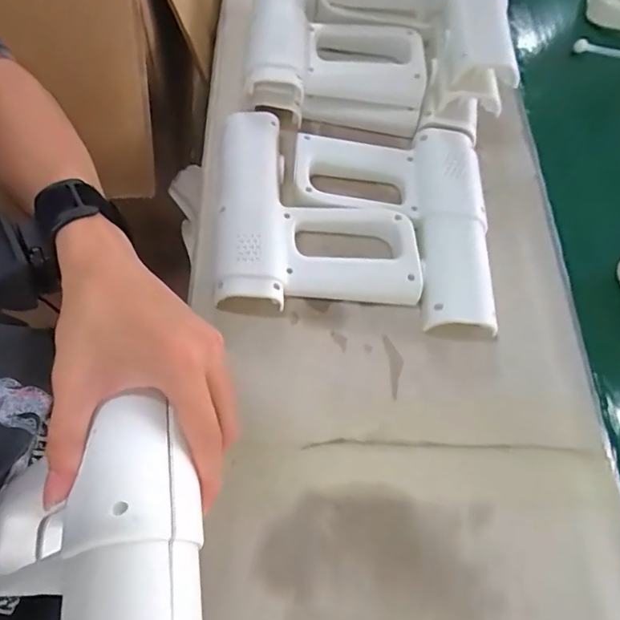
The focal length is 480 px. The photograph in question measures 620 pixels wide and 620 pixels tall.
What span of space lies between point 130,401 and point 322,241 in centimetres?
27.0

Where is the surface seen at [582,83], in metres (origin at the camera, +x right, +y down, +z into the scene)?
(0.345, -0.291, 0.668)

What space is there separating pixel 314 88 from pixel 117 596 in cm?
46.7

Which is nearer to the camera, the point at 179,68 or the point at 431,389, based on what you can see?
the point at 431,389

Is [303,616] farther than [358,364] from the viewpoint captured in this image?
No

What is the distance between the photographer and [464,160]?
1.565ft

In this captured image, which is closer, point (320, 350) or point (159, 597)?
point (159, 597)

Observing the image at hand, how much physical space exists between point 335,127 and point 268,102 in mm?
77

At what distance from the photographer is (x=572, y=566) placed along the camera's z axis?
360mm

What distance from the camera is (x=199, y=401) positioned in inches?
9.58

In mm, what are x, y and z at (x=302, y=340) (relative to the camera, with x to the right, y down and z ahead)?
(-9, 27, 416)

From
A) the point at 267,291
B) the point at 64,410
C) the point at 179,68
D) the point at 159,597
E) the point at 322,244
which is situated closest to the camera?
the point at 159,597

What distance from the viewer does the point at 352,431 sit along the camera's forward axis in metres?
0.39

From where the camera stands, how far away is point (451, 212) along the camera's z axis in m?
0.45

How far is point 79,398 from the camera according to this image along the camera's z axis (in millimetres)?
234

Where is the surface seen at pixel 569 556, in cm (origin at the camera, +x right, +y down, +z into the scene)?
(18.2, 17.6, 36.3)

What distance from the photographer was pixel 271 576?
338 millimetres

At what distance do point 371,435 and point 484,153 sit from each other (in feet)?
1.05

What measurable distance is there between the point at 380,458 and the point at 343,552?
0.244 feet

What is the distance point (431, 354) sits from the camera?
16.72 inches

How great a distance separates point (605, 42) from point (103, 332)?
27.20 inches

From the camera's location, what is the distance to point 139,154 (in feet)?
1.62

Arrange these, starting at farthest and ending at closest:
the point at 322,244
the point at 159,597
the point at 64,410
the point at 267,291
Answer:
the point at 322,244
the point at 267,291
the point at 64,410
the point at 159,597
